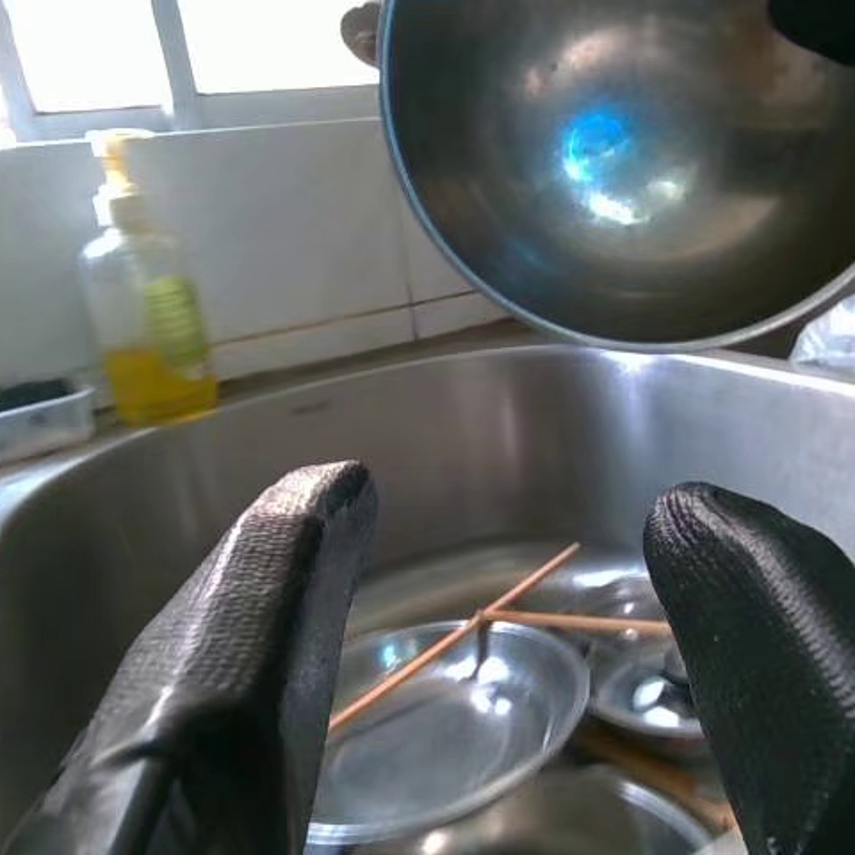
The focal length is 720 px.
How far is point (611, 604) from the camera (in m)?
0.49
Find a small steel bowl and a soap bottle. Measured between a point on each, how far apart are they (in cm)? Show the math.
Small steel bowl: at (480, 720), depth ≈ 41.1 cm
Soap bottle: at (139, 289), depth ≈ 47.1 cm
Difference in the image plane ≈ 34.0 cm
Depth difference = 47.1 - 41.1 = 6.0 cm
Distance = sqrt(difference in the image plane^2 + depth difference^2) = sqrt(34.0^2 + 6.0^2) = 34.5 cm
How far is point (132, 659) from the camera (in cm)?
6.2
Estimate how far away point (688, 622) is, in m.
0.09
